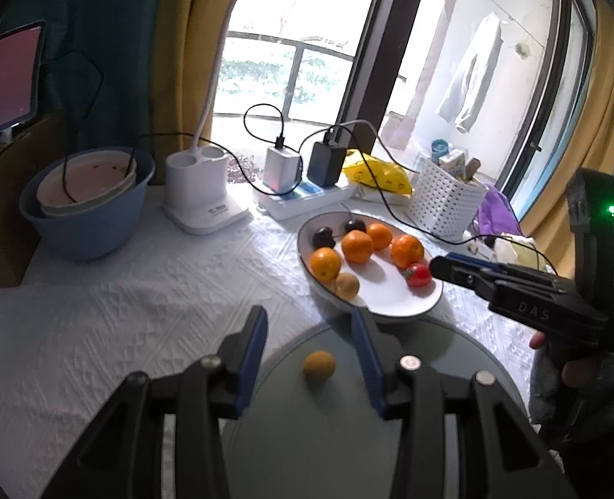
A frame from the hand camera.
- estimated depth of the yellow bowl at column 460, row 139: not in this picture
- more distant of the grey plate at column 309, row 441 / the surface at column 242, row 370: the grey plate at column 309, row 441
